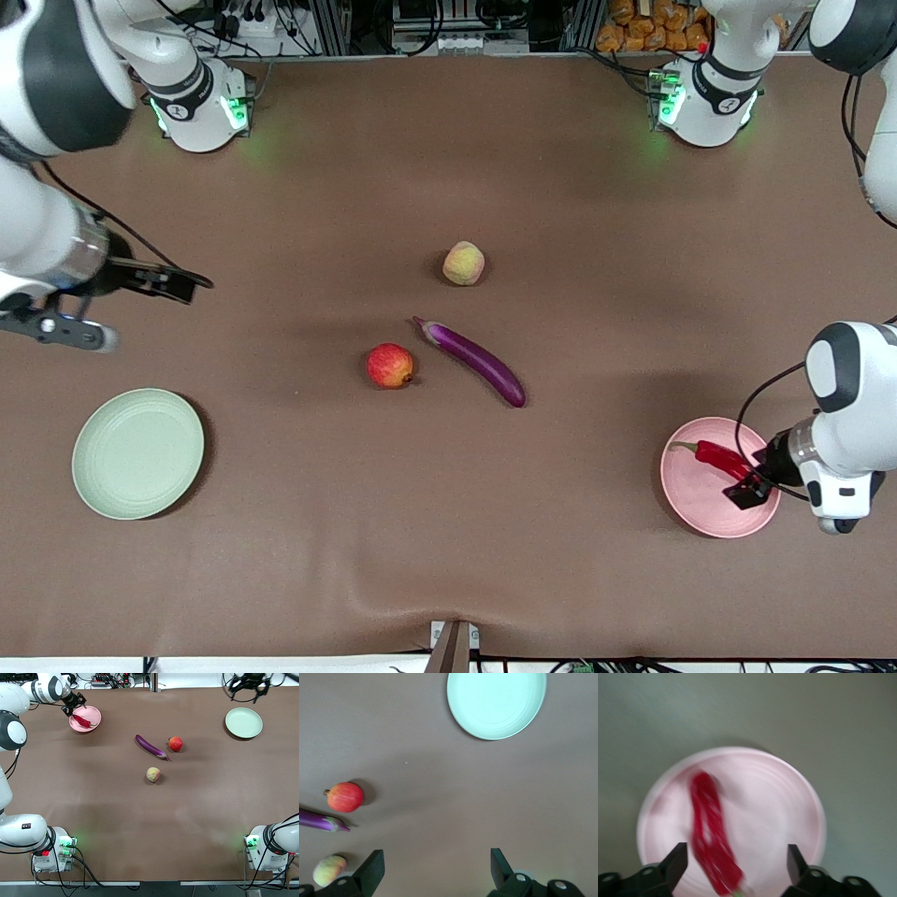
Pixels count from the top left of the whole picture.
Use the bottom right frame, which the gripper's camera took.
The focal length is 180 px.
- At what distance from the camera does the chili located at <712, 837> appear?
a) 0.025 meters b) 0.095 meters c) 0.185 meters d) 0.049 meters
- c
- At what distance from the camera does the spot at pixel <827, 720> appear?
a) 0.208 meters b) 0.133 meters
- a
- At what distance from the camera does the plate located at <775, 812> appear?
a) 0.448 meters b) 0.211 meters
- b
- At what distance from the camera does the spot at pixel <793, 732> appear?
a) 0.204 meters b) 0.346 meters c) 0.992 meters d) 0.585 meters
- a
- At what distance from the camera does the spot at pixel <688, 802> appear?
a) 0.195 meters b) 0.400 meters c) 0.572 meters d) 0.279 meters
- a
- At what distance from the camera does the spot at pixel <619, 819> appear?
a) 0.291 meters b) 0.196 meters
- b
